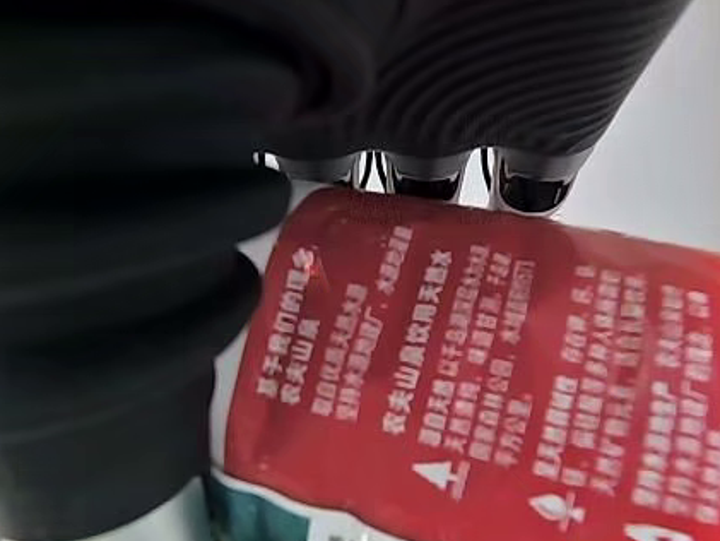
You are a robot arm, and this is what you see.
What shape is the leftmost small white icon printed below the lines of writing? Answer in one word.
Triangle
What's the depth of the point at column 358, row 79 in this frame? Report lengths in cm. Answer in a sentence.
From the viewpoint of this photo, the point at column 358, row 79 is 6.2 cm away.
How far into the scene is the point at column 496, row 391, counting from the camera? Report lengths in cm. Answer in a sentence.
The distance between the lens and the point at column 496, row 391 is 6.8 cm.
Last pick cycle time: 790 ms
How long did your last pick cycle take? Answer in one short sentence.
The last pick cycle took 790 ms.
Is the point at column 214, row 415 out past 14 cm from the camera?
no
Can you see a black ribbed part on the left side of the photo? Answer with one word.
Yes
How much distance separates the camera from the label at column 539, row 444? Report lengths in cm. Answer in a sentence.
The label at column 539, row 444 appears at a camera distance of 6.5 cm.
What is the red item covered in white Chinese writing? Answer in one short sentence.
It is the printed label of a Nongfu Spring drinking water product.
